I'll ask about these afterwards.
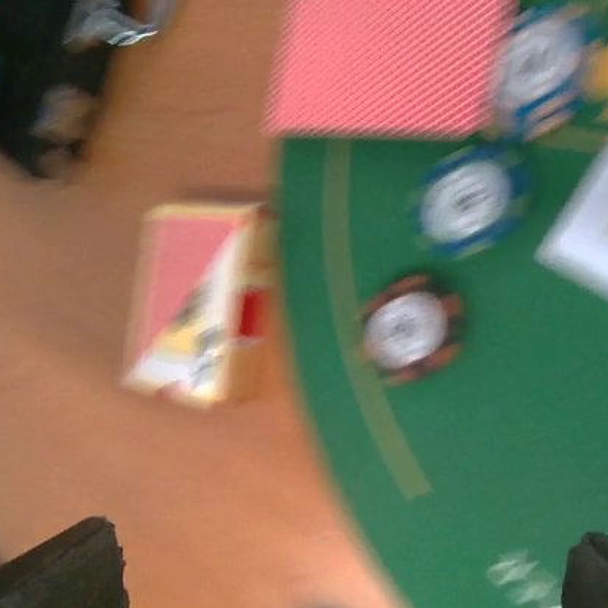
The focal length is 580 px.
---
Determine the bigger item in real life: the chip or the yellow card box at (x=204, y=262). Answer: yellow card box
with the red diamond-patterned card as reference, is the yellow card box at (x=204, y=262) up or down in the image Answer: down
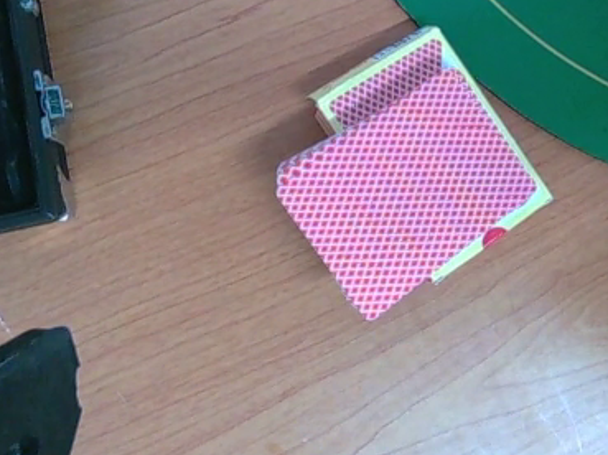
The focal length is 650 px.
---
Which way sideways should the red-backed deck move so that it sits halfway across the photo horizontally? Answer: left
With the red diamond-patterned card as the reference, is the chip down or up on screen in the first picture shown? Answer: down
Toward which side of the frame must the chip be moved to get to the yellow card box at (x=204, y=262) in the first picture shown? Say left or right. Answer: left
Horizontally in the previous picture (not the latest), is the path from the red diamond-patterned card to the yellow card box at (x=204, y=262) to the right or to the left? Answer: left
